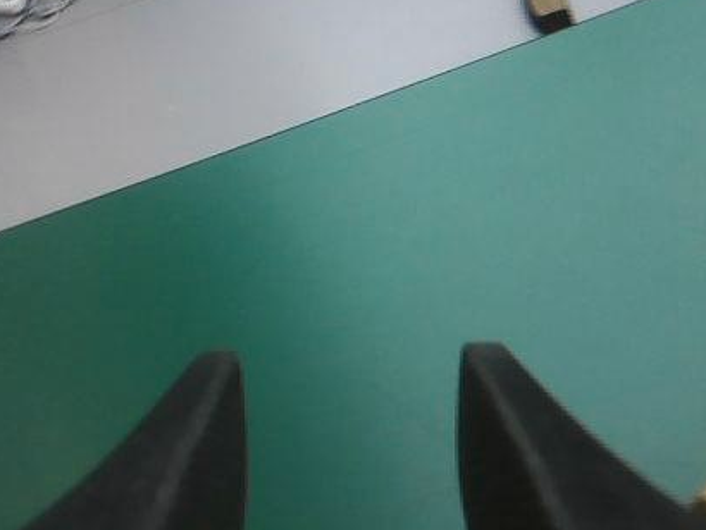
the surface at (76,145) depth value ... 2.019 m.
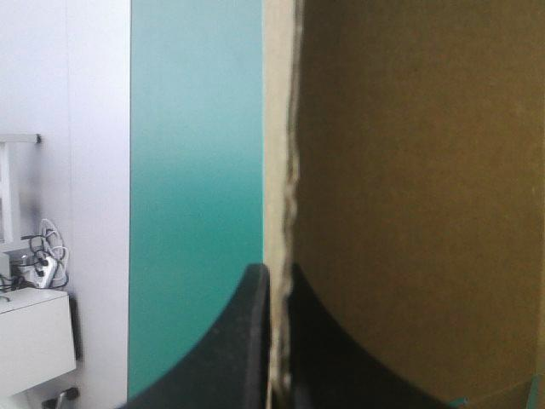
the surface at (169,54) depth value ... 0.422 m.
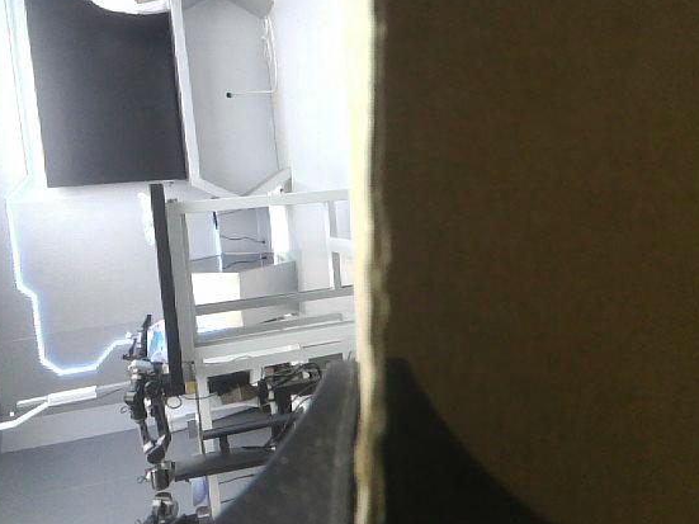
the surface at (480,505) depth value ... 0.071 m.
